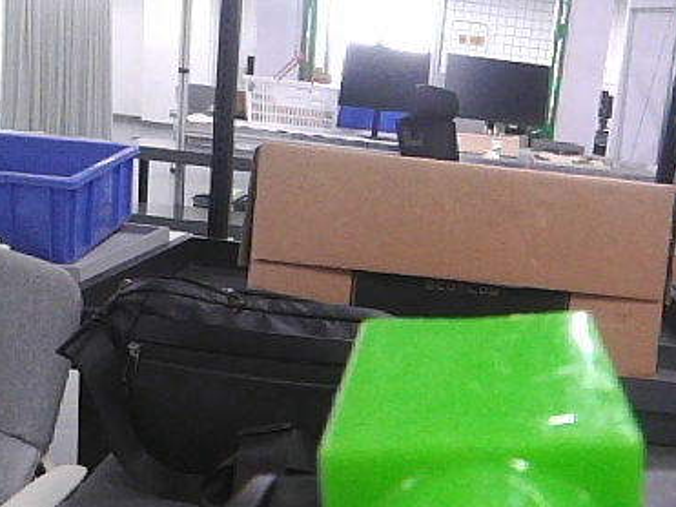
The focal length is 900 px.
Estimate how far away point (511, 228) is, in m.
0.955
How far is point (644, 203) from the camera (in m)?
0.961
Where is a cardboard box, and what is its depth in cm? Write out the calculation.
Location: (367, 227)
Endpoints: (253, 232), (666, 282)
Apparent size = sqrt((666 - 253)^2 + (282 - 232)^2) = 416 px
True size ≈ 44.4 cm
Depth = focal length * true size / apparent size = 900 * 44.4 / 416 = 96.1 cm
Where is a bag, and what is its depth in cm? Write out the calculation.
Location: (212, 382)
Endpoints: (194, 500), (228, 291)
Apparent size = sqrt((228 - 194)^2 + (500 - 291)^2) = 212 px
True size ≈ 18.7 cm
Depth = focal length * true size / apparent size = 900 * 18.7 / 212 = 79.4 cm
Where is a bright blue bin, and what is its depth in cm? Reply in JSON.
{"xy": [46, 194], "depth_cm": 143.8}
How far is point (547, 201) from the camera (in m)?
0.954
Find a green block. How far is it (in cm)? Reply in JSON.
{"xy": [483, 444], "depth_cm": 8.3}
